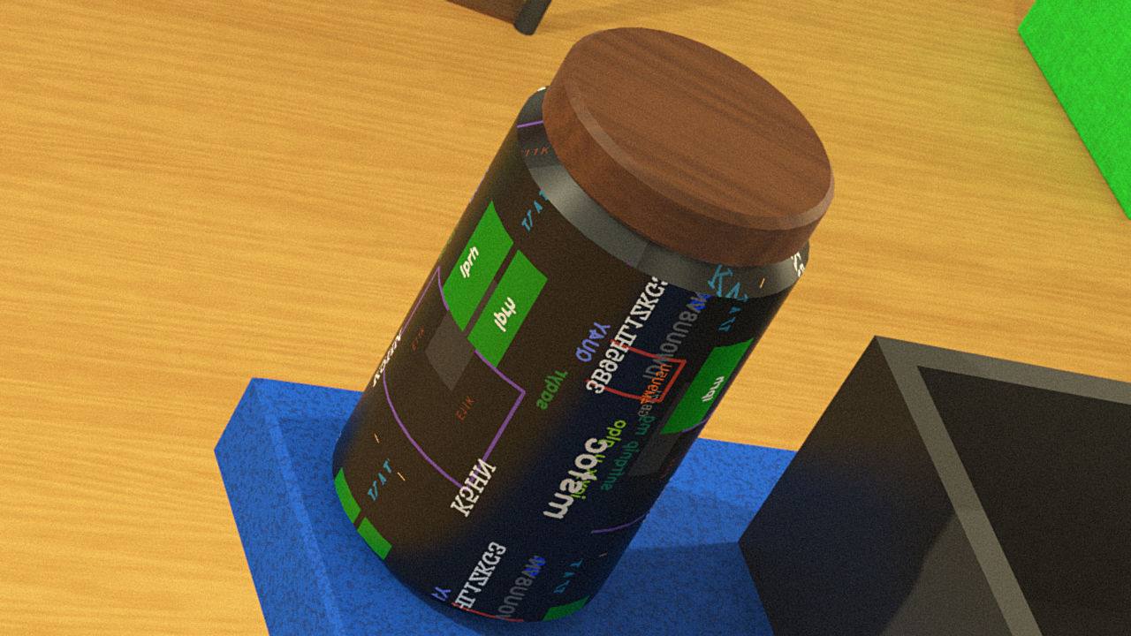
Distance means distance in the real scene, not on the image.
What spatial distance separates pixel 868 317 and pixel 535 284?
1977 mm

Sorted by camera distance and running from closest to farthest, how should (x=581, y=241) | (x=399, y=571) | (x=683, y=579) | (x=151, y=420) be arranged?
(x=581, y=241)
(x=399, y=571)
(x=683, y=579)
(x=151, y=420)

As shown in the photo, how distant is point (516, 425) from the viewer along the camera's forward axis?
2.582 ft

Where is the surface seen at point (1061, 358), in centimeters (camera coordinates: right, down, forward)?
(40.4, 3.3, 281.7)

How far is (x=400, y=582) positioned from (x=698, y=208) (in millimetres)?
133

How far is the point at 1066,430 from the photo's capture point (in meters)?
0.885

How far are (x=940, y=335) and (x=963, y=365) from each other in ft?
6.260

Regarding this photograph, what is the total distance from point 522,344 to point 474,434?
2.8 cm

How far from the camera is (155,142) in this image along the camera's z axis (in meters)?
2.483

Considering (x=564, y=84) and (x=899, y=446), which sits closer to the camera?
(x=564, y=84)

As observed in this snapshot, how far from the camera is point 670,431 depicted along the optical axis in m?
0.794

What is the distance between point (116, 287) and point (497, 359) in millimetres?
1583

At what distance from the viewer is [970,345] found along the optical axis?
9.084 feet

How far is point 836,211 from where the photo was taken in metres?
2.832

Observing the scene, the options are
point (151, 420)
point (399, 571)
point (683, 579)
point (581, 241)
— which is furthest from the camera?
point (151, 420)

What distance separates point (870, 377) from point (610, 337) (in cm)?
10.7

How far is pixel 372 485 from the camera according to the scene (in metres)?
0.817

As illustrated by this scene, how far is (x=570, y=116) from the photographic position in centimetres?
76.2

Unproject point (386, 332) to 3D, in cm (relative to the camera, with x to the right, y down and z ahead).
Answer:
(-12.6, 1.0, 243.6)

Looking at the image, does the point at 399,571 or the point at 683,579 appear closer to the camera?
the point at 399,571

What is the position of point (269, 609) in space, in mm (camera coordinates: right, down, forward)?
(-72, 71, 836)

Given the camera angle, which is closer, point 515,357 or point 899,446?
point 515,357

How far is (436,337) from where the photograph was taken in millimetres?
796
